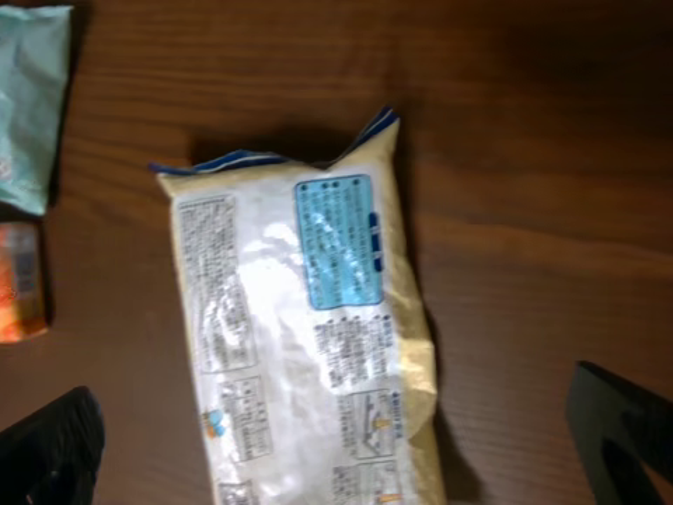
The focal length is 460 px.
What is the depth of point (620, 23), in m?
0.20
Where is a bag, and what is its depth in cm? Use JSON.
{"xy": [307, 330], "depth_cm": 21.1}
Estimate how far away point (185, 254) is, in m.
0.22
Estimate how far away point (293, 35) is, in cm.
24.2
